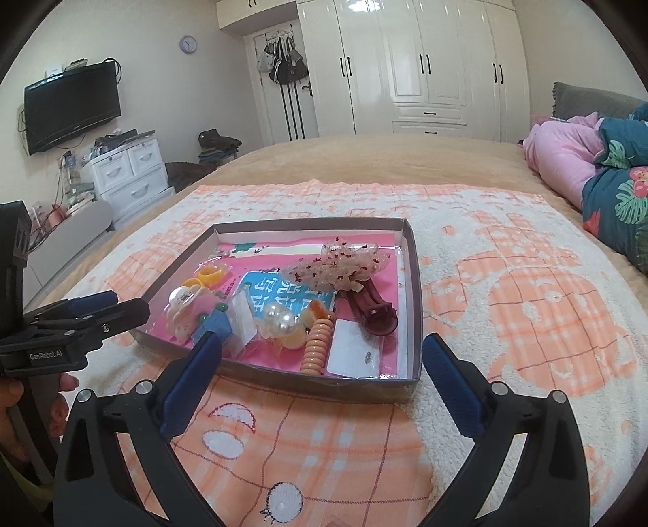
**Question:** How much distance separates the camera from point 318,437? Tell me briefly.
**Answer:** Around 5.7 inches.

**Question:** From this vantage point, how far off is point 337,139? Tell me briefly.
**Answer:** Around 53.7 inches.

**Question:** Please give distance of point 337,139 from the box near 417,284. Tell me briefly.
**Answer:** Approximately 54.9 inches.

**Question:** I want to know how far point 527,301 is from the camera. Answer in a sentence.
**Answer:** Its depth is about 7.9 inches.

